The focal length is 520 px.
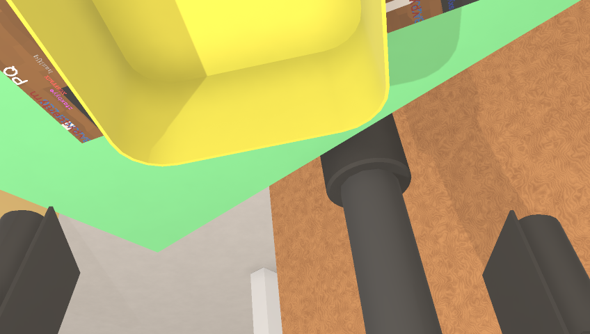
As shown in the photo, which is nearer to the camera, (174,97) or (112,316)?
(174,97)

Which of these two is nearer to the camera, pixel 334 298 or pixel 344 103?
pixel 344 103

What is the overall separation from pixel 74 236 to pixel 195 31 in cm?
179.7

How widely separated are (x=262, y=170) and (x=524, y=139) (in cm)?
35.1

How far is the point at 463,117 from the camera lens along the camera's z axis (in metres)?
0.730

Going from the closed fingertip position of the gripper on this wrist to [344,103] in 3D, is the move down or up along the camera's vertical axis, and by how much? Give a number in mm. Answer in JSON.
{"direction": "up", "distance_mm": 60}

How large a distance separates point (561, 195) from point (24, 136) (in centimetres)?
56.8

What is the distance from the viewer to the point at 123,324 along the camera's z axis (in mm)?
2641

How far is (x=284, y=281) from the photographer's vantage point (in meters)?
0.815

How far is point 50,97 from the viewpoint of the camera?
42.5cm

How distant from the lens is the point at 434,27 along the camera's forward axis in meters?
0.411

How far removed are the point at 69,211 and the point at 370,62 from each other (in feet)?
1.210

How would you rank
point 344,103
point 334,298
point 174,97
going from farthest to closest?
point 334,298
point 174,97
point 344,103

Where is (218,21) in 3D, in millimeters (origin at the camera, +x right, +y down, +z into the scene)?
(-57, -108, 381)

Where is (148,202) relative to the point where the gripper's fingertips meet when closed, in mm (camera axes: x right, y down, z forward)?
(-155, 24, 457)

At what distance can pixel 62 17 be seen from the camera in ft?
1.016

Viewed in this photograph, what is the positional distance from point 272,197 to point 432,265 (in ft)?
1.140

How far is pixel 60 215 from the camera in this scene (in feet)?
6.073

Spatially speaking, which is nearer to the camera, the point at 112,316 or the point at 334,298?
the point at 334,298

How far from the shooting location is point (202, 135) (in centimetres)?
38.1

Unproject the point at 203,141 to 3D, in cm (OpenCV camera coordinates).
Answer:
(-6.7, -1.9, 37.7)

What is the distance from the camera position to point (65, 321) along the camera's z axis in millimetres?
2537

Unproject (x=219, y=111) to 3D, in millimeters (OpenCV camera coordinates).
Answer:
(-58, -42, 393)

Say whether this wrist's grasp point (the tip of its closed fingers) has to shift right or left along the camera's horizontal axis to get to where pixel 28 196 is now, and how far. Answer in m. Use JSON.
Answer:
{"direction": "left", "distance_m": 0.269}

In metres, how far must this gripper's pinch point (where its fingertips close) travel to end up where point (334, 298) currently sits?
0.669

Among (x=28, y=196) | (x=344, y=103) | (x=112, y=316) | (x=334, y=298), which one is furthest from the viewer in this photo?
(x=112, y=316)

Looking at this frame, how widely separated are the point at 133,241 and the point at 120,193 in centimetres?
9.6
